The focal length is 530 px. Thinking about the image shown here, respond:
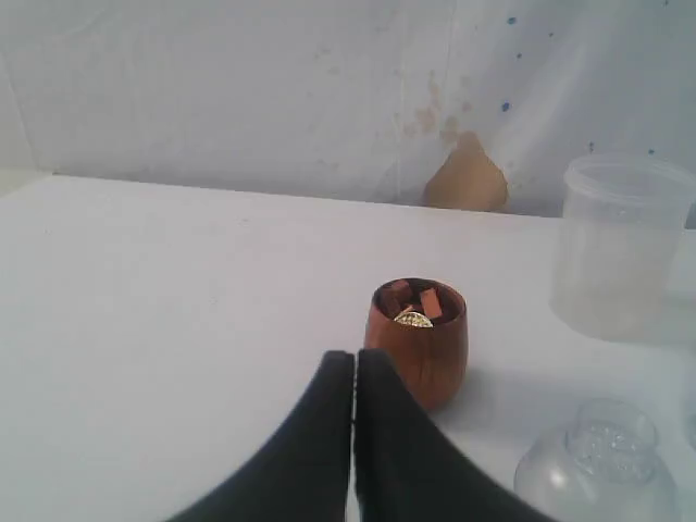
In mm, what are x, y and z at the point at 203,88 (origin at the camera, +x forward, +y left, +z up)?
(780, 207, 216)

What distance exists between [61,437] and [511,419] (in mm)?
308

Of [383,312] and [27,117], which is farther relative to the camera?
[27,117]

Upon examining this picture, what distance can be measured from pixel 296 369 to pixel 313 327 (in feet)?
0.192

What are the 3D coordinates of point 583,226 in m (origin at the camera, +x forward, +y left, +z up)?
(0.464, -0.204, 0.009)

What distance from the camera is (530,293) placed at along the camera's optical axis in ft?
1.797

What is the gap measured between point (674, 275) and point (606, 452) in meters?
0.317

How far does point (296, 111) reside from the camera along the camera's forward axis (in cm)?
77.5

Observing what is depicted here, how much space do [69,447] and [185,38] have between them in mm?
576

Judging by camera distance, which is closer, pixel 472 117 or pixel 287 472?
pixel 287 472

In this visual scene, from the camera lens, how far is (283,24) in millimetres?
725

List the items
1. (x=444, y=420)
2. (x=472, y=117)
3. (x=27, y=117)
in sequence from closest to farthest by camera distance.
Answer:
(x=444, y=420)
(x=472, y=117)
(x=27, y=117)

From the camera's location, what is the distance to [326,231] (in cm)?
68.0

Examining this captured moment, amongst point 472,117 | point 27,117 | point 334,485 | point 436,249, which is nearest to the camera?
point 334,485

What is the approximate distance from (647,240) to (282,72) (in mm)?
515

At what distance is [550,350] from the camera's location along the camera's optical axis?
1.504 ft

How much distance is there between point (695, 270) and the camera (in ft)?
1.984

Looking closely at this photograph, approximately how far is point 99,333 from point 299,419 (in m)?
0.437

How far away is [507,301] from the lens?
52.9 cm

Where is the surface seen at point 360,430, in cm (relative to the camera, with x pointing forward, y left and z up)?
(9.9, -0.3, -3.5)

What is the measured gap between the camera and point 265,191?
0.838 meters

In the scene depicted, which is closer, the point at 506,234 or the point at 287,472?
the point at 287,472

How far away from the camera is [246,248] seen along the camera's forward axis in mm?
626
